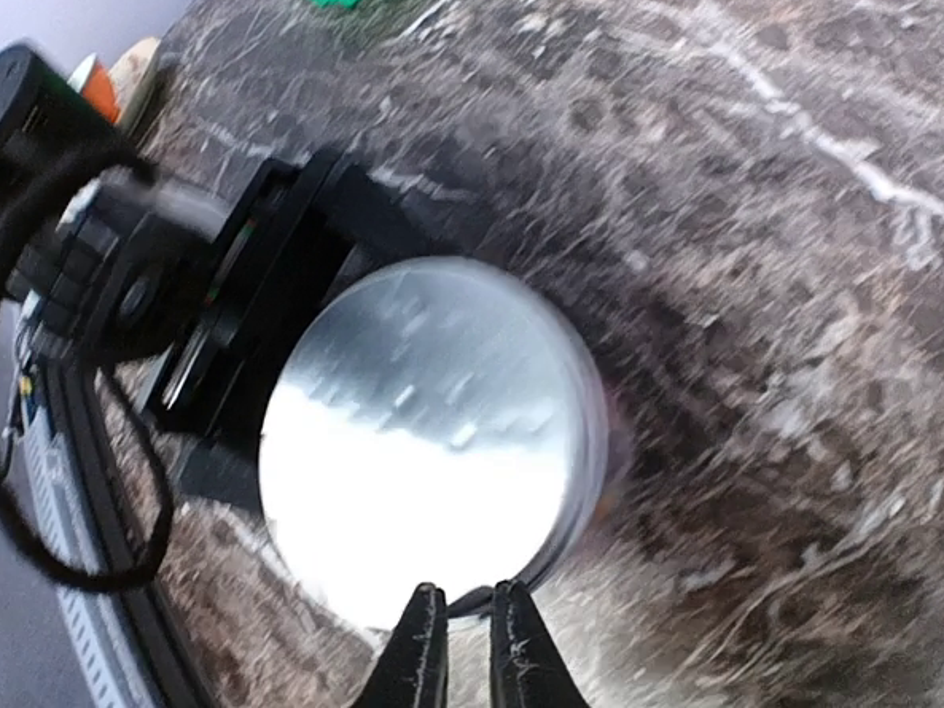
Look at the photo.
hand-frame displacement to the dull silvery lid: Left 0.6 centimetres, up 2.0 centimetres, forward 2.9 centimetres
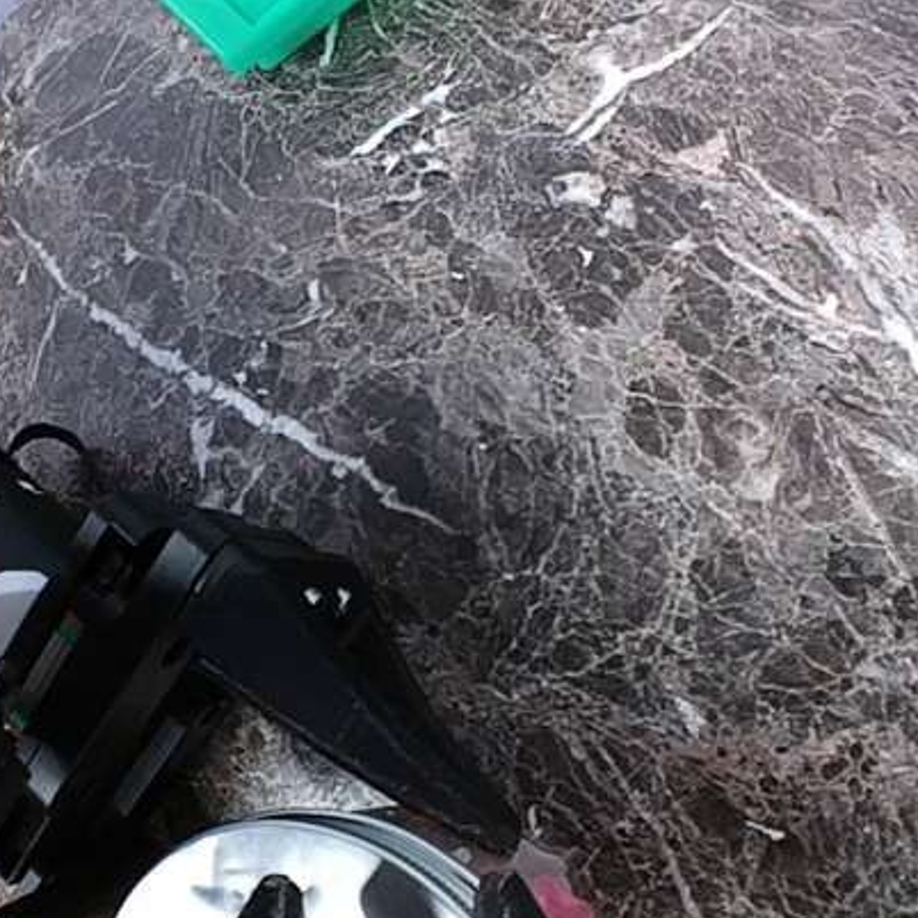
hand-frame displacement to the dull silvery lid: Right 0.0 centimetres, down 0.9 centimetres, forward 0.5 centimetres
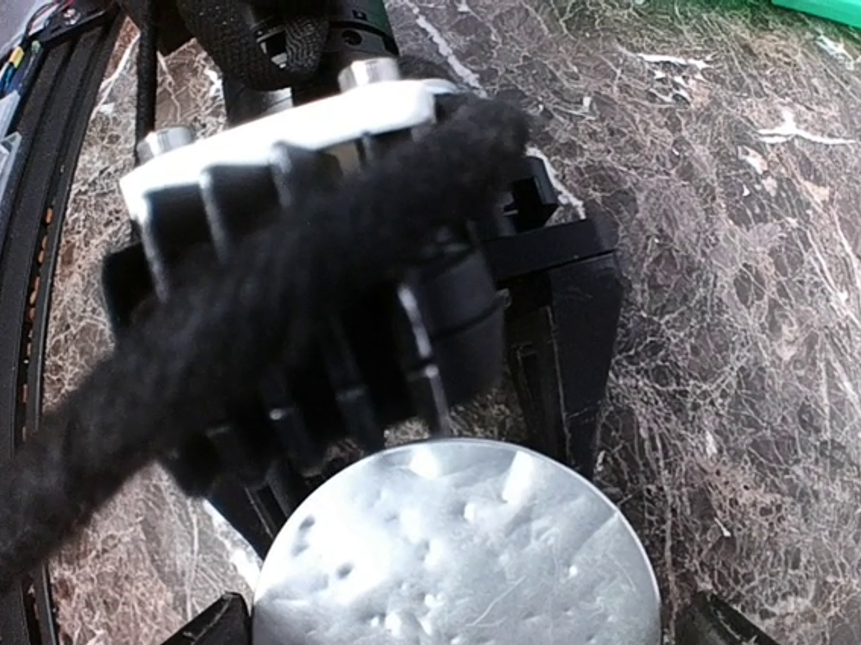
hand-frame displacement to the round silver disc: Left 0.2 centimetres, up 1.1 centimetres, forward 0.3 centimetres
